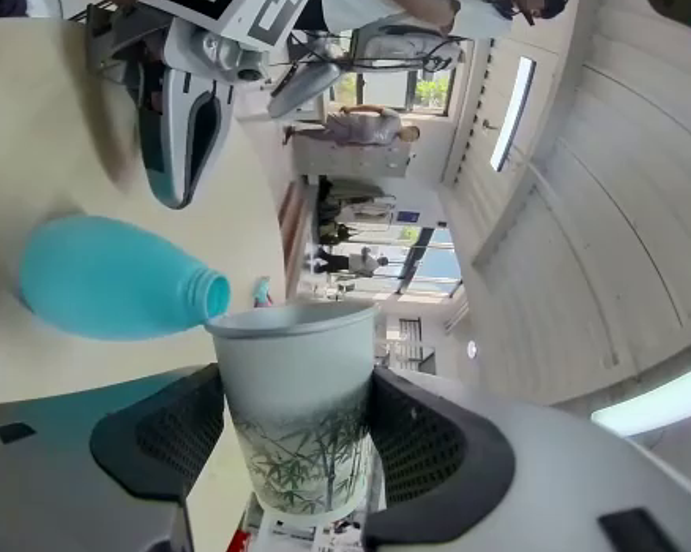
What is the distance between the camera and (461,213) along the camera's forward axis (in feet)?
12.848

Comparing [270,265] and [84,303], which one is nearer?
[84,303]

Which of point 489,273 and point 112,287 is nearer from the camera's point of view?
point 112,287

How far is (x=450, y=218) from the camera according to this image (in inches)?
157.31

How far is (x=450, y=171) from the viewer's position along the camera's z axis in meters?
4.149

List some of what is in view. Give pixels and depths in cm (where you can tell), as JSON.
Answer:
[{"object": "cup", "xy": [292, 395]}, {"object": "bottle", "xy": [103, 276], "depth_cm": 8.6}]

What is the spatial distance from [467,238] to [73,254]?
13.607 feet

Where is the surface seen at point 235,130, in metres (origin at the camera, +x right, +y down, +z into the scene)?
(-0.178, -0.250, 0.330)

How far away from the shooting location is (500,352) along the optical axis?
2634 millimetres

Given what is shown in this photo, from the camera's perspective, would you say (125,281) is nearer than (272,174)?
Yes

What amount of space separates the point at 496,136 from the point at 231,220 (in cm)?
382.4

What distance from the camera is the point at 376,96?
343.0cm

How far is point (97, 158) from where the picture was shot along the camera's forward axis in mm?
107

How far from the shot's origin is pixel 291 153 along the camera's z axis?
3.413 metres

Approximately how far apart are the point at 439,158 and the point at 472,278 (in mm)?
2259

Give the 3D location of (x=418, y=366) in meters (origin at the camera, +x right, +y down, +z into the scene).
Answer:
(0.854, 1.033, 2.694)

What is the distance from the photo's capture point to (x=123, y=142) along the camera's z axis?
0.426 feet

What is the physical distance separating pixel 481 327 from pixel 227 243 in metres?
3.259
